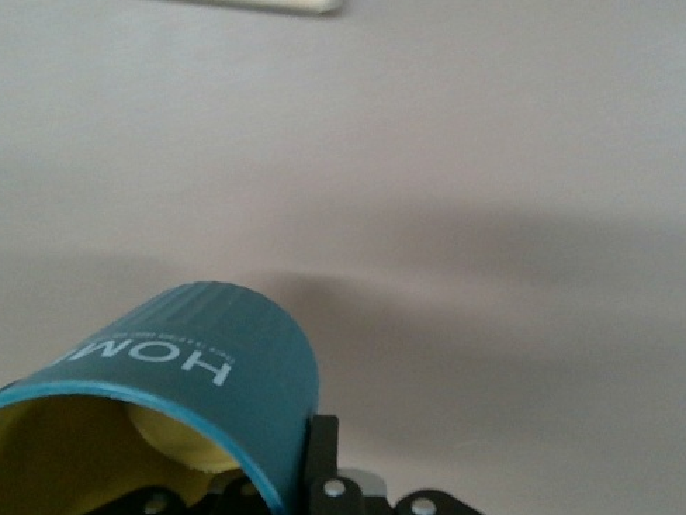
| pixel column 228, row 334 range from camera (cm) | 14.5 |
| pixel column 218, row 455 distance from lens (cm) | 20.3 |
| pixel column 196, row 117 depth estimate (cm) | 25.6 |
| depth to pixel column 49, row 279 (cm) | 27.9 |
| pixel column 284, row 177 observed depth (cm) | 26.1 |
